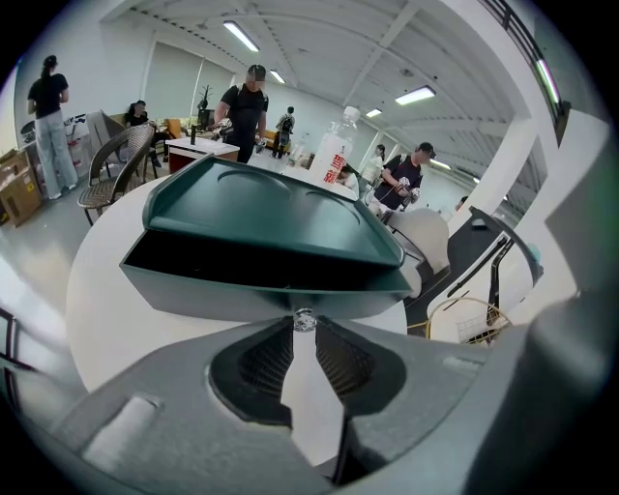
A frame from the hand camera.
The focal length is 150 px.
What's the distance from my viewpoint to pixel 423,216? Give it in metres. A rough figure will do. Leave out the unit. 0.85
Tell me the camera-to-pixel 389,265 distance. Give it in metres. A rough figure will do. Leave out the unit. 0.15
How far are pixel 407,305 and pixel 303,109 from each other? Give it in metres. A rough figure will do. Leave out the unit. 6.69
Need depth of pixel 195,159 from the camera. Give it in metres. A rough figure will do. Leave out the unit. 1.06
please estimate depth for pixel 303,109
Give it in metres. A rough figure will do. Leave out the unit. 4.40
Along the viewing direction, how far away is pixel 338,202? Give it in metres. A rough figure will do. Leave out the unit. 0.21
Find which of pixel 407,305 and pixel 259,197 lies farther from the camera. pixel 407,305
